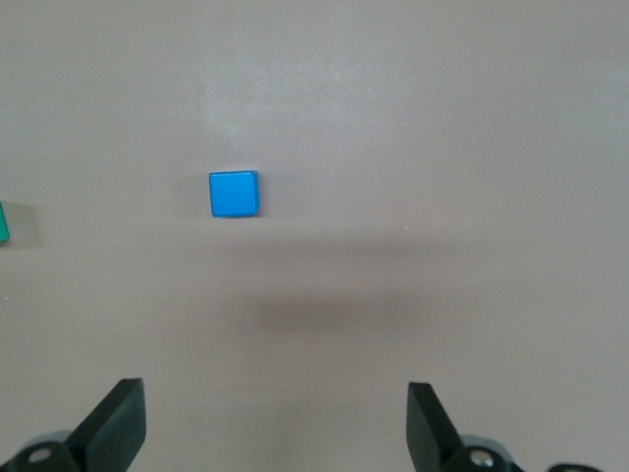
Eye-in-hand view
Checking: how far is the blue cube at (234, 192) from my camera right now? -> 500 mm.
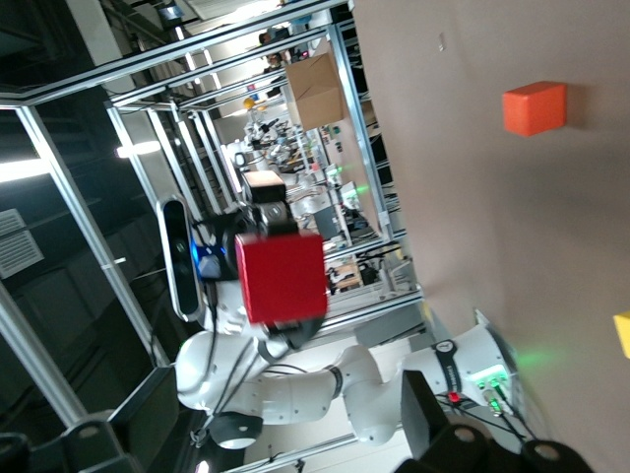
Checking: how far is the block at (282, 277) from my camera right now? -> 235 mm.
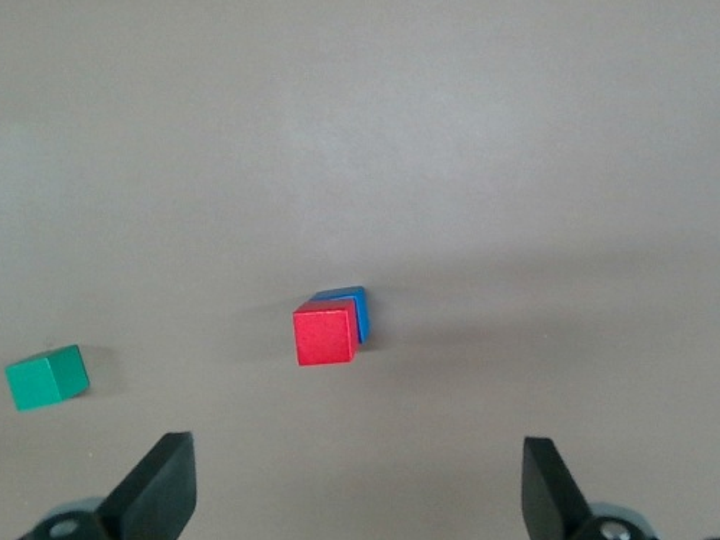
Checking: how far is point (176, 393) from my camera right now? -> 631 mm.
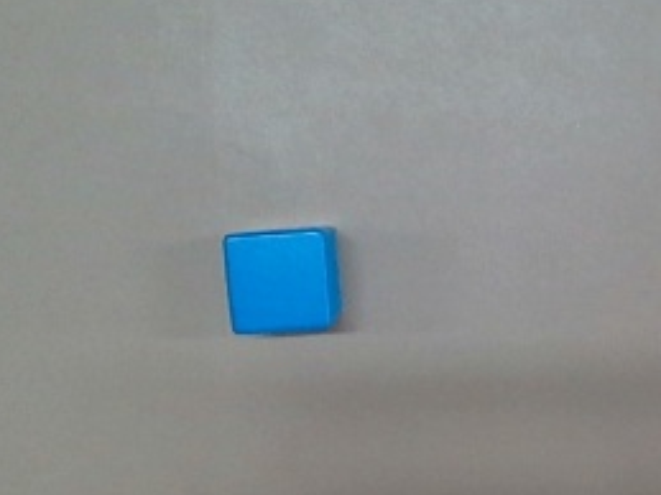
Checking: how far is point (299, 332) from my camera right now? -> 543 mm.
